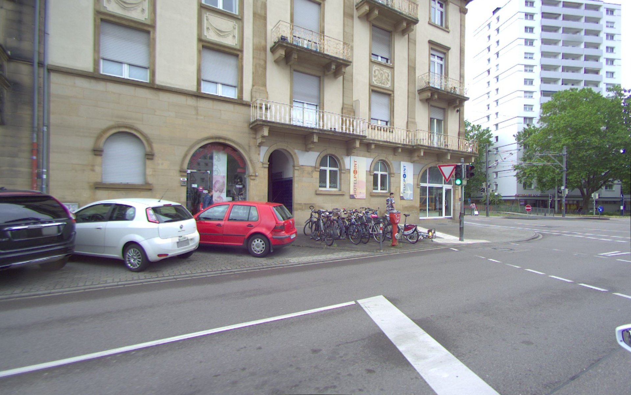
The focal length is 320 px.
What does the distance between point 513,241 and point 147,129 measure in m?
14.9

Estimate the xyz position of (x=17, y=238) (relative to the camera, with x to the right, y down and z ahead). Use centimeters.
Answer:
(-531, 65, 571)

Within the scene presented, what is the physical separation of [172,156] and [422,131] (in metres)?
14.0

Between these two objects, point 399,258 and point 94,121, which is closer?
point 399,258

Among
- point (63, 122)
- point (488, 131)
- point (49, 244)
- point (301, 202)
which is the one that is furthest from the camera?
point (488, 131)

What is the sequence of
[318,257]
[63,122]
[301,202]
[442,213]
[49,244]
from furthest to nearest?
[442,213]
[301,202]
[63,122]
[318,257]
[49,244]

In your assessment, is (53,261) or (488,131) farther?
(488,131)

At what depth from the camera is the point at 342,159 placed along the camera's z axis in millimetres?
17241

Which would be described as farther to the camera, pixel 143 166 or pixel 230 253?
pixel 143 166

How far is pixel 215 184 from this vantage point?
14.0 metres

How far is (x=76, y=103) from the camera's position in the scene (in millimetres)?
11178

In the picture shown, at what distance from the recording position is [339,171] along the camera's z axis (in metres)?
17.3

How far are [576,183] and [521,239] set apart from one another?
6140cm

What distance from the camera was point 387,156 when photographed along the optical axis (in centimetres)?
1915

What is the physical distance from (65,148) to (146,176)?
8.47 feet

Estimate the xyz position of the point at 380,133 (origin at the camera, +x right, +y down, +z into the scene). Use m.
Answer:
(3.52, -3.60, 18.26)

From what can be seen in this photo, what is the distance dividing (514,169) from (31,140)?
8042 cm

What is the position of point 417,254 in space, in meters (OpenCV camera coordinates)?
(2.89, 1.53, 9.43)

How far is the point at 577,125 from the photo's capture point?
2003 inches

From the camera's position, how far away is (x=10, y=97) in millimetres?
10252

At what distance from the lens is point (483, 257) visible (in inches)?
356

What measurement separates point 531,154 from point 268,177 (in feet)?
218

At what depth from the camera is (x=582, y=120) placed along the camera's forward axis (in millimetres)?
51067
